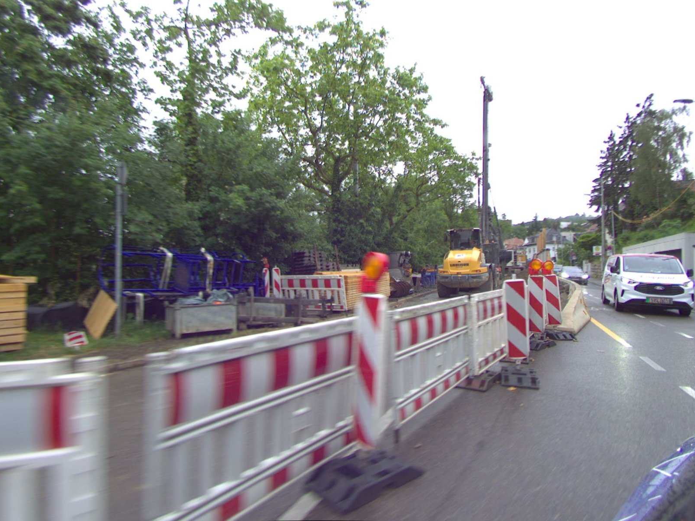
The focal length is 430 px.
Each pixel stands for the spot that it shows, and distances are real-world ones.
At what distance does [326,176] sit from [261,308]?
13974mm

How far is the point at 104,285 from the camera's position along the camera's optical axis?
8.27 meters

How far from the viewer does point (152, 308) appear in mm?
9481

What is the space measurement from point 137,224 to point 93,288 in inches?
68.8

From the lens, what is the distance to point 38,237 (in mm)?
8035

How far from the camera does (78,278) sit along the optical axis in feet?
28.8

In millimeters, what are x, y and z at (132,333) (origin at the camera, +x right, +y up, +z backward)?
(-3967, -1298, -7725)

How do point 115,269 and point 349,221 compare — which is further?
point 349,221

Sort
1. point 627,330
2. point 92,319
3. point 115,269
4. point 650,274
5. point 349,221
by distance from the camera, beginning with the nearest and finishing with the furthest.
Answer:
point 92,319 → point 115,269 → point 627,330 → point 650,274 → point 349,221

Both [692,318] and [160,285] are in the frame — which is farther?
[692,318]

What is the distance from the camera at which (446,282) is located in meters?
19.1

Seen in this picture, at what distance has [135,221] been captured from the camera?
27.0 ft

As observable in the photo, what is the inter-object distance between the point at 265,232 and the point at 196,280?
2.53 metres

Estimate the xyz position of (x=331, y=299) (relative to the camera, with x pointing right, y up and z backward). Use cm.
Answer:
(-45, -100, -1137)

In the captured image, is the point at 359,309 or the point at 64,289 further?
the point at 359,309

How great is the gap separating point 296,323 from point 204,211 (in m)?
3.97

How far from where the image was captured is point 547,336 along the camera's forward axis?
877 centimetres

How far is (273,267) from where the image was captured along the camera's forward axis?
515 inches

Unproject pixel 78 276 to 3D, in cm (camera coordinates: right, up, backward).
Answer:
(-570, -33, -879)

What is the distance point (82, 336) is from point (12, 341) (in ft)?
4.26

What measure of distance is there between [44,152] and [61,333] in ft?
10.9

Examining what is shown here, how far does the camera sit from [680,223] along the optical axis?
123ft

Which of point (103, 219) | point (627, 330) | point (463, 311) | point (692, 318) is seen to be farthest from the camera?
point (692, 318)
